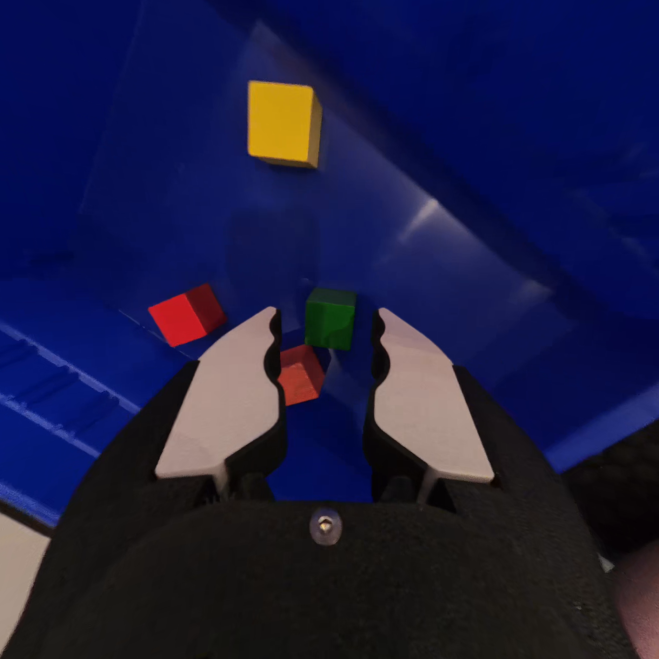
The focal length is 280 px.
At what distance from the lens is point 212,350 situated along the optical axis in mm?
97

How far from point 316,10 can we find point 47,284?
199 mm

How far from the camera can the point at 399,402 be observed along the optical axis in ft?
0.26

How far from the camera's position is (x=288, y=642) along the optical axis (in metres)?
0.04

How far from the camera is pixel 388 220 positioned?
0.14m

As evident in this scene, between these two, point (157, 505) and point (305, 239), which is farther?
point (305, 239)

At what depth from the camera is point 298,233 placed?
0.15m

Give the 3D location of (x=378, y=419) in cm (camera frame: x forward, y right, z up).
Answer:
(7.4, 1.3, -2.3)

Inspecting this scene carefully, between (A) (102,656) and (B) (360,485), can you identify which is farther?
(B) (360,485)

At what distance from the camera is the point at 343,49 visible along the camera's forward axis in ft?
0.36

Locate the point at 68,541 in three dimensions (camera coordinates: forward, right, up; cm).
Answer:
(5.0, -4.6, -3.7)

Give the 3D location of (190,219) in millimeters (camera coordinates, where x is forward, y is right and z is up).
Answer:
(159, -78, 62)

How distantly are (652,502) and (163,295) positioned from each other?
326 millimetres

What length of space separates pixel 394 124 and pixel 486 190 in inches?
2.02

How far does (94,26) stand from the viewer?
0.12 meters

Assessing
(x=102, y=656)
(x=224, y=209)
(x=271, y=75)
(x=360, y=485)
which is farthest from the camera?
(x=360, y=485)

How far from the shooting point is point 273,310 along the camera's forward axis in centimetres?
12.1

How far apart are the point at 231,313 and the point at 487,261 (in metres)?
0.15

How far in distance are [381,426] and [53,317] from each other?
19.2 centimetres

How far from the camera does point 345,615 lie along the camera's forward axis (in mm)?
40

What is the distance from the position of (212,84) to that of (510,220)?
156 millimetres

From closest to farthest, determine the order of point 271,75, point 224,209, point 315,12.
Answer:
point 315,12 < point 271,75 < point 224,209

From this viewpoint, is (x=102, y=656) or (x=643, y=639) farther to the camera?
(x=643, y=639)
